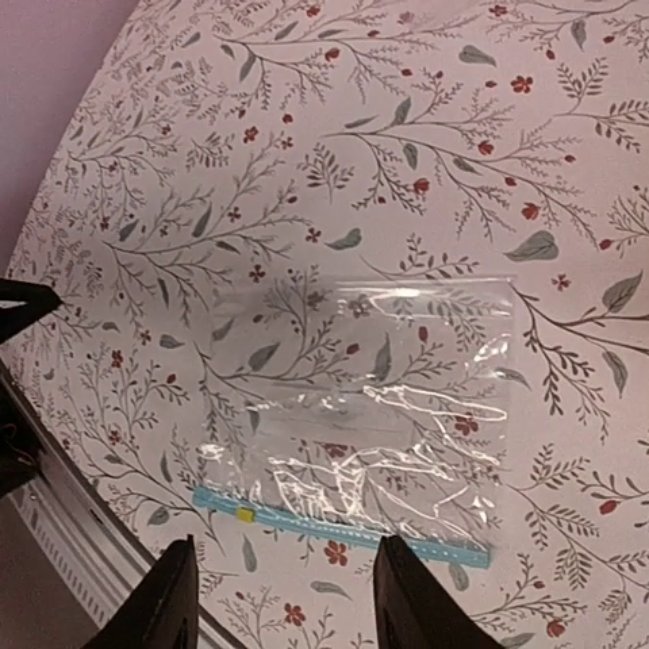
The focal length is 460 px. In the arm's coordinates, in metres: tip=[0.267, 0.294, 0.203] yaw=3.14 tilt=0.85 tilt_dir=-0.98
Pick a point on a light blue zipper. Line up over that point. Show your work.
Light blue zipper: at (206, 499)
Where the gripper would land: (460, 470)
Gap right in the picture ≈ -0.195 m
Gap up in the picture ≈ -0.025 m
Picture right, in the arm's axes = (cos(yaw), sin(yaw)) = (cos(3.14), sin(3.14)) = (-1.000, 0.002)
Picture up, in the arm's axes = (-sin(yaw), cos(yaw)) = (-0.002, -1.000)
Move = gap right × picture right + gap up × picture up = -0.195 × (-1.000, 0.002) + (-0.025) × (-0.002, -1.000) = (0.195, 0.025) m
Target = tip + move = (0.267, 0.294) + (0.195, 0.025) = (0.462, 0.319) m
Length of the move = √(0.195² + 0.025²) = 0.197 m
Lined up before the move (within 0.02 m)? 0.197 ≥ 0.02, so no
